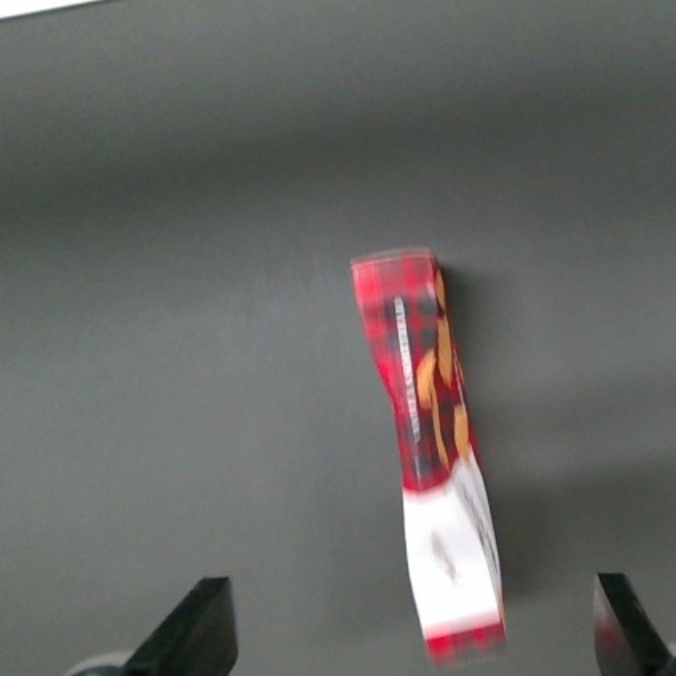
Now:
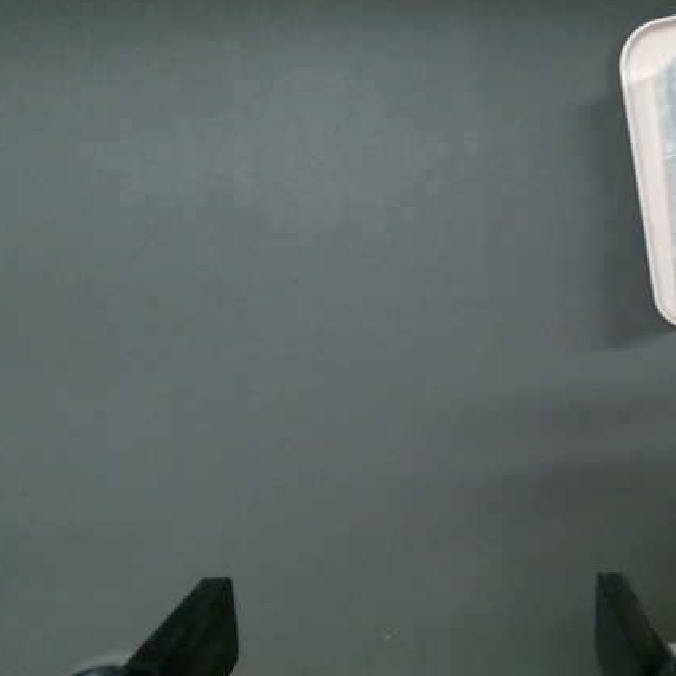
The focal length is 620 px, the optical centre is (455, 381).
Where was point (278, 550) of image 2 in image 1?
out of view
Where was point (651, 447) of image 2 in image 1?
out of view
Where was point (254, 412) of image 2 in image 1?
out of view
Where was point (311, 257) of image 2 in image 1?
[353, 577]
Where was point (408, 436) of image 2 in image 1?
out of view
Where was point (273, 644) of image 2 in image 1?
out of view
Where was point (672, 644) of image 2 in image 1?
on the gripper
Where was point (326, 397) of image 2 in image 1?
out of view
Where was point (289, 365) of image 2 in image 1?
out of view
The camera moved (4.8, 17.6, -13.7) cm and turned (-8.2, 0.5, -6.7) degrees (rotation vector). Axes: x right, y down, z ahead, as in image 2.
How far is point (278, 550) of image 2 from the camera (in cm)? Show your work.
In image 1: out of view, so can't triangulate
Depth by eye ≈ 62.6 cm
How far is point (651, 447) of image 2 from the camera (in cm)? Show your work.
In image 1: out of view, so can't triangulate
Depth by eye ≈ 60.3 cm
